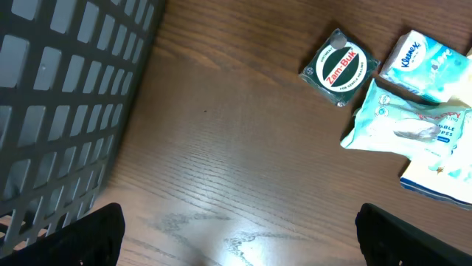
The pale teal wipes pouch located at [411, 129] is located 25.1 centimeters from the end effector's fingertips.
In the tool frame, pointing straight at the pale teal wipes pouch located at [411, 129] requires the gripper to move down.
